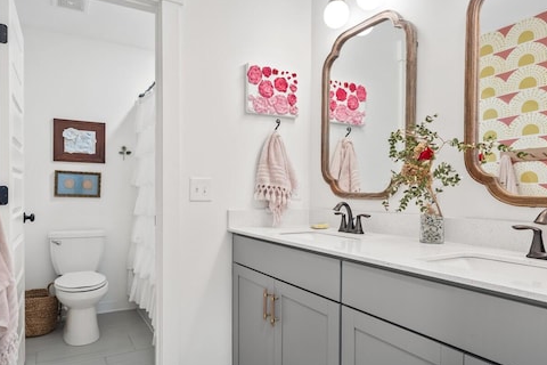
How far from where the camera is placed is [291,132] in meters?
2.26

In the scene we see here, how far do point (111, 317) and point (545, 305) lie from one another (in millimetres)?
3042

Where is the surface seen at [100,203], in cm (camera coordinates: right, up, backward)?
(-150, -18, -312)

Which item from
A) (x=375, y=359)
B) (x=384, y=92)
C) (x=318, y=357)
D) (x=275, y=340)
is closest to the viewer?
(x=375, y=359)

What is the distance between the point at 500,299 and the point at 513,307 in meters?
0.03

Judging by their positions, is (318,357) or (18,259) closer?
(318,357)

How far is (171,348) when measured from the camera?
1.83 metres

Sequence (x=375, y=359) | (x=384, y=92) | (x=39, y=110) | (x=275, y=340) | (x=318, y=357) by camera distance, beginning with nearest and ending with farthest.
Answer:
(x=375, y=359), (x=318, y=357), (x=275, y=340), (x=384, y=92), (x=39, y=110)

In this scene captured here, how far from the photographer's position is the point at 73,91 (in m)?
3.04

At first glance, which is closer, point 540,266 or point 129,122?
point 540,266

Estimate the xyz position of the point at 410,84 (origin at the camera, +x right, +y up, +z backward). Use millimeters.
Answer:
(621, 443, -1775)

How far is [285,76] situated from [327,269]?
128cm

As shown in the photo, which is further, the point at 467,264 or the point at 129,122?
the point at 129,122

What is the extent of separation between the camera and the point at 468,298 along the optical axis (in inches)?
36.4

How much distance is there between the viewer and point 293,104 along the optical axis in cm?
224

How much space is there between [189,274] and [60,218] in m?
1.71

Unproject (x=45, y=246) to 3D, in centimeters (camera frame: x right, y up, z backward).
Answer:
(-187, -53, -289)

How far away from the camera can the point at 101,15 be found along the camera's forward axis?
2.74m

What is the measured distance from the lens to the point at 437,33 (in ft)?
5.53

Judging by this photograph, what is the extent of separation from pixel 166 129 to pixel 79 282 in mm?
1426

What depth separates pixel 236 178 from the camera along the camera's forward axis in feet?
6.75

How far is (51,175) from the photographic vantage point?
295 cm

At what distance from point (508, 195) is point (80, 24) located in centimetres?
307
